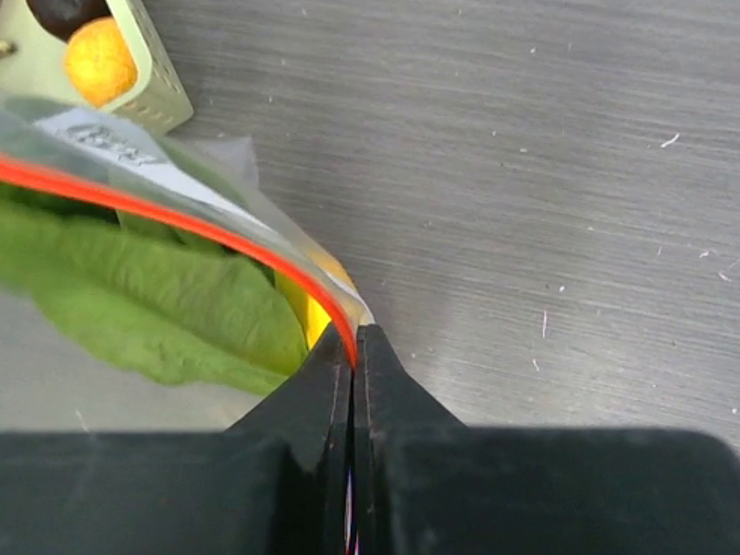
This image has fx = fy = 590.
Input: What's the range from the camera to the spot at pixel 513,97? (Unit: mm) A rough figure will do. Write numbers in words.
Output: Three hundred seventy-eight millimetres.
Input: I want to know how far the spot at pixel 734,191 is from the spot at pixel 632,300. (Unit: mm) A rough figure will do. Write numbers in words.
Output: Eighty-nine millimetres.
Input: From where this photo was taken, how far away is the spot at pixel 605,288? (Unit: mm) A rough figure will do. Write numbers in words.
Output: Three hundred seventy-one millimetres.
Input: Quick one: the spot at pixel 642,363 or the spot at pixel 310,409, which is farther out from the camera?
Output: The spot at pixel 642,363.
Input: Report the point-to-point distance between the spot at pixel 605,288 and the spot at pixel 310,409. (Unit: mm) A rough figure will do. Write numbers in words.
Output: Three hundred twenty-two millimetres.
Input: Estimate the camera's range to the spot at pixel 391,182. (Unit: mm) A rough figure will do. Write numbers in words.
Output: Three hundred ninety-one millimetres.
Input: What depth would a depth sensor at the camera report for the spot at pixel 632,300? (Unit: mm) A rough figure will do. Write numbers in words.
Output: Three hundred sixty-eight millimetres.
